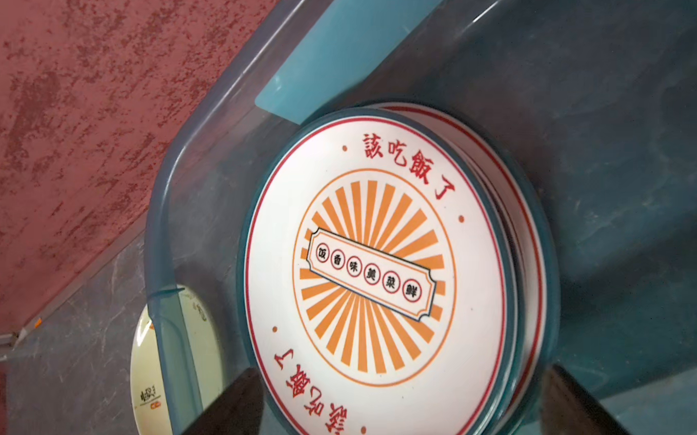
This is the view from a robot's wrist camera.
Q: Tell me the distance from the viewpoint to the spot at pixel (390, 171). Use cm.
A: 19.0 cm
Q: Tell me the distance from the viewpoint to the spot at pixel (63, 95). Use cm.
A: 27.9 cm
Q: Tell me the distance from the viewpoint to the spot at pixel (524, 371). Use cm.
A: 14.4 cm
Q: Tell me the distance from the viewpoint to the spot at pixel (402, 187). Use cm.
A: 18.6 cm
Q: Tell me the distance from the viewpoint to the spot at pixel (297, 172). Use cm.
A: 22.7 cm
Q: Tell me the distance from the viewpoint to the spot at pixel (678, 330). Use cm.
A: 13.3 cm
